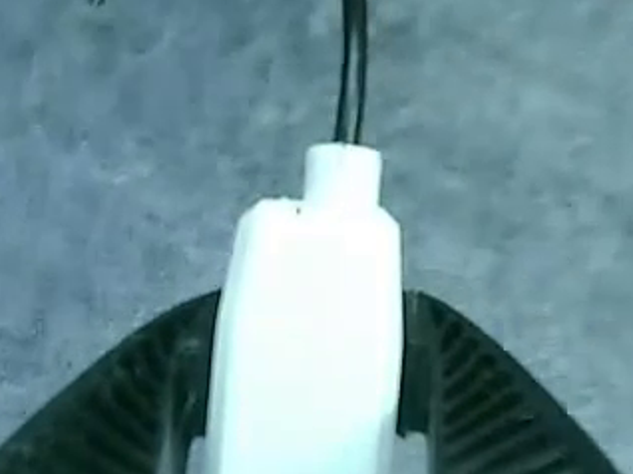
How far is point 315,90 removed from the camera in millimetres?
196

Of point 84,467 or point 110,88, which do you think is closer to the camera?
point 84,467

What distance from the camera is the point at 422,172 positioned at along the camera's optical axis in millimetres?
198

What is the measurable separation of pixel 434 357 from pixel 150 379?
36mm

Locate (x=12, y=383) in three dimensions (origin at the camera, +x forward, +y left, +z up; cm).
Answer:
(21.3, 7.0, -3.3)

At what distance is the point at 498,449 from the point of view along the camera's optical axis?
10.0cm

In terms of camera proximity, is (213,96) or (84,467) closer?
(84,467)

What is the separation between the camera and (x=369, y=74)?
0.195 metres

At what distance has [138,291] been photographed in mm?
207

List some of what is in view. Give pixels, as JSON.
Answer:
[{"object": "held plug", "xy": [297, 461]}]

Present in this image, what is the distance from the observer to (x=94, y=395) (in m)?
0.106

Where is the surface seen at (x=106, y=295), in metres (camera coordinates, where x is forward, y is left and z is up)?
(0.208, 0.048, -0.013)

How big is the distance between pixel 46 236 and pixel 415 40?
0.094 m

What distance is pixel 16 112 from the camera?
0.659ft

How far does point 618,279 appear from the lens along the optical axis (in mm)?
199

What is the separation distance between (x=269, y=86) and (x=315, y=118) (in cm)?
1.2

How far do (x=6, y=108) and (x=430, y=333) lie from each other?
0.402 feet
